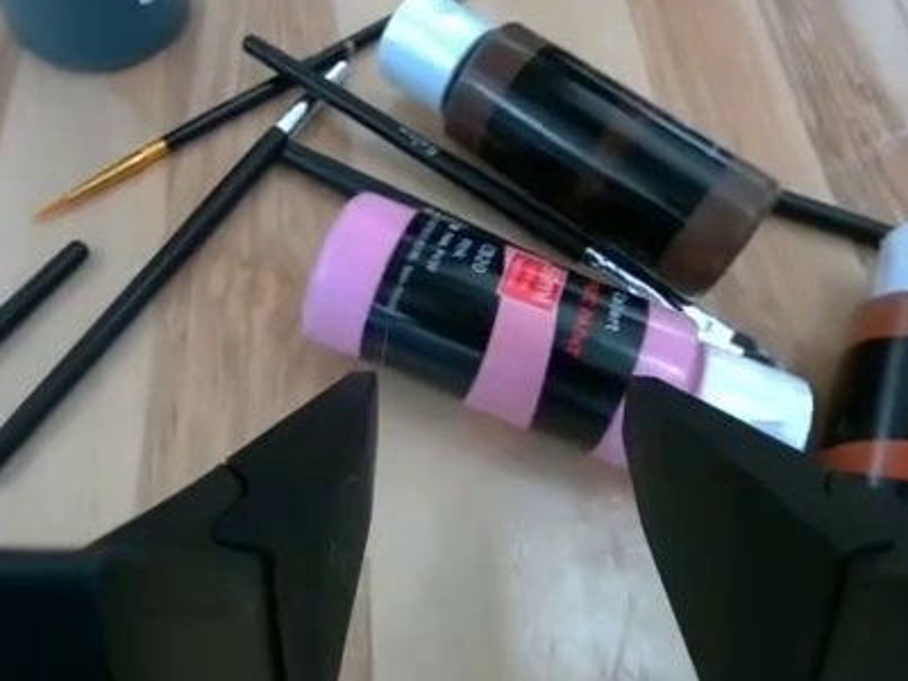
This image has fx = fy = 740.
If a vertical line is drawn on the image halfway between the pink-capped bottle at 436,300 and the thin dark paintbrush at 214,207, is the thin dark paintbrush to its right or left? left
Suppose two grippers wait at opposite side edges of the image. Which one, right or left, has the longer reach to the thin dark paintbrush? right
